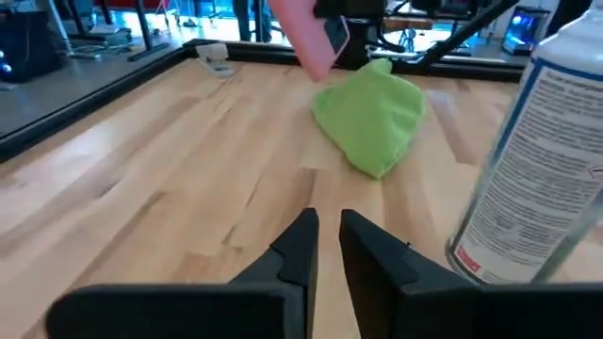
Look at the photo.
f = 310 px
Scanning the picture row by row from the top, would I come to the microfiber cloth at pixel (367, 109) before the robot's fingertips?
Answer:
yes
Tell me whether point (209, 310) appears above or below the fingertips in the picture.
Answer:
below
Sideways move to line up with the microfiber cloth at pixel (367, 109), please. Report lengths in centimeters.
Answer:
6.3 centimeters right
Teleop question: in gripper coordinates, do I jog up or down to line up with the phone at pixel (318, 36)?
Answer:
up
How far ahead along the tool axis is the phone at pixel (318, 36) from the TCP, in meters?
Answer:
0.230 meters
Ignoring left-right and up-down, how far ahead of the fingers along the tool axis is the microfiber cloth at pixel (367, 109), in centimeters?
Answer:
26.1 centimeters
